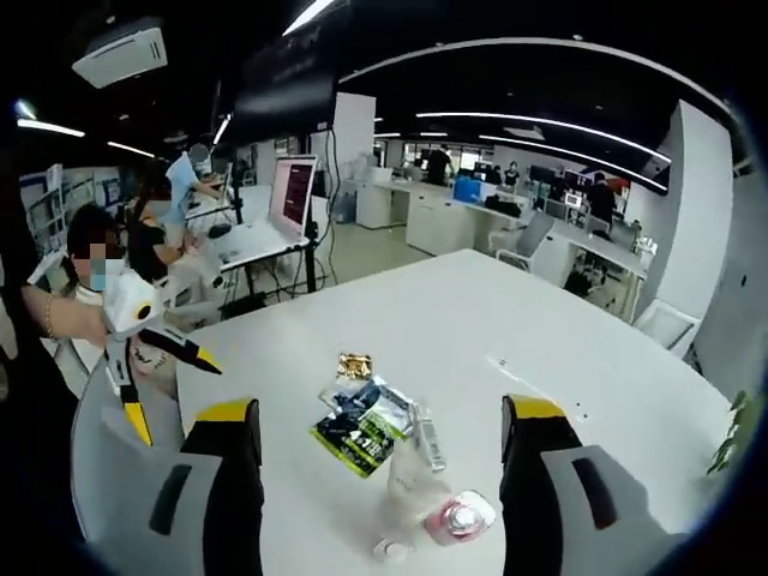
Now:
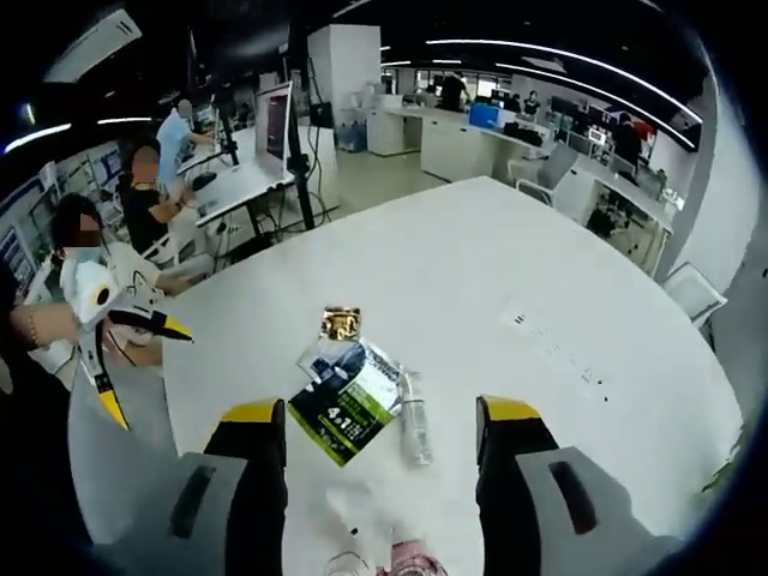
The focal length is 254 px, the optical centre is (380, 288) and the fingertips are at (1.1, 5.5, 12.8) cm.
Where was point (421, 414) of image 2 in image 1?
[431, 431]
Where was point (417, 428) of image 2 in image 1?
[429, 440]
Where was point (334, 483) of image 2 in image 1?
[360, 490]
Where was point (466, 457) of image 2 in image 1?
[471, 464]
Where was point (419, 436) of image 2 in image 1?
[431, 446]
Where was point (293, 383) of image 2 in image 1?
[316, 412]
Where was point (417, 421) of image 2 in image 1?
[428, 436]
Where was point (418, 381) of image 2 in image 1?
[425, 406]
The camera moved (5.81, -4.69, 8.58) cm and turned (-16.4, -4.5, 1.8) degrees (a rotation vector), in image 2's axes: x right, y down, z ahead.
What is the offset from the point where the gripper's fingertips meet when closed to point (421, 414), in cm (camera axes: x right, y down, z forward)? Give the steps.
Match in image 1: (431, 431)
Lens distortion: too large to triangulate
Depth by eye ≈ 27.5 cm
Right of the camera ≈ 4.9 cm
Down from the camera ≈ 15.1 cm
From the fingertips = (right, down, depth) - fingertips = (4.9, 15.1, 27.5) - (1.1, 5.5, 12.8) = (3.8, 9.6, 14.7) cm
Would closing now pinch that exact spot? no
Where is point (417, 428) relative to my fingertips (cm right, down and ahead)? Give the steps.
Match in image 1: (429, 440)
Lens distortion: too large to triangulate
Depth by eye ≈ 26.2 cm
Right of the camera ≈ 4.3 cm
Down from the camera ≈ 16.3 cm
From the fingertips = (right, down, depth) - fingertips = (4.3, 16.3, 26.2) - (1.1, 5.5, 12.8) = (3.2, 10.8, 13.4) cm
Would closing now pinch that exact spot? no
